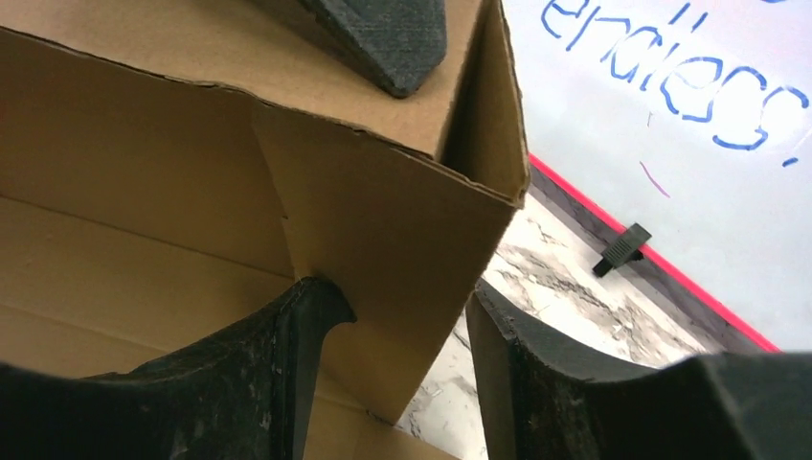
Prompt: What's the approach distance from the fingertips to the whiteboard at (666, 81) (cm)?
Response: Looks like 17.1 centimeters.

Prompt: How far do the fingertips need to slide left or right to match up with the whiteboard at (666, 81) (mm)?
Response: It comes to 177 millimeters right.

